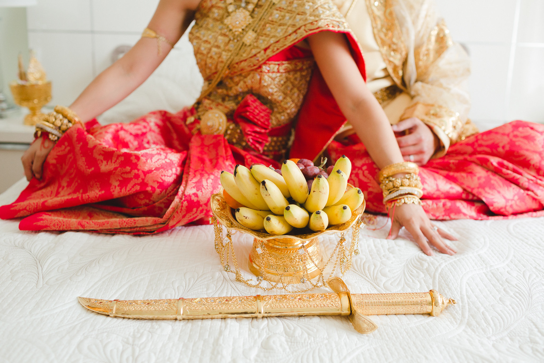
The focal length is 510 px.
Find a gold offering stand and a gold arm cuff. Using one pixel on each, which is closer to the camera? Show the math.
Gold offering stand: at (284, 250), depth: about 75.5 cm
Gold arm cuff: at (398, 169), depth: about 91.7 cm
Compare the depths: 75.5 < 91.7
Closer: gold offering stand
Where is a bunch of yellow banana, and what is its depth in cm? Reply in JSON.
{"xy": [289, 197], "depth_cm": 74.0}
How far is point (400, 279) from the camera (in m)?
0.793
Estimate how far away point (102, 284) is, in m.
0.758
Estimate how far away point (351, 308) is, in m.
0.705
